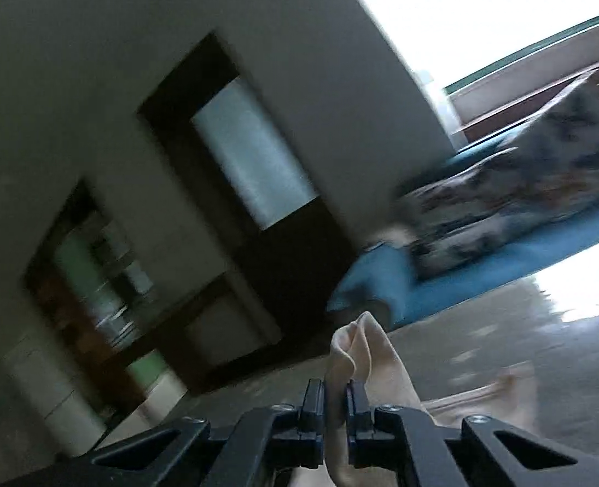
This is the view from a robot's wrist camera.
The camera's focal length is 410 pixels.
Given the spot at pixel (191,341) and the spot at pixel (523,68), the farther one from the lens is the spot at pixel (191,341).
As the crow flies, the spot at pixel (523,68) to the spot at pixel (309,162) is 4.8 ft.
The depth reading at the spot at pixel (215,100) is 9.0 ft.
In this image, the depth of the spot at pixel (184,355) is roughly 10.7 ft.
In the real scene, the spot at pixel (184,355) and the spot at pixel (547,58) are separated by 11.5 ft, point to point.
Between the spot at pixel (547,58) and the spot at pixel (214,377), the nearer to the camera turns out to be the spot at pixel (547,58).
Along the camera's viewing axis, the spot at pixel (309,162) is 7.5 ft out.
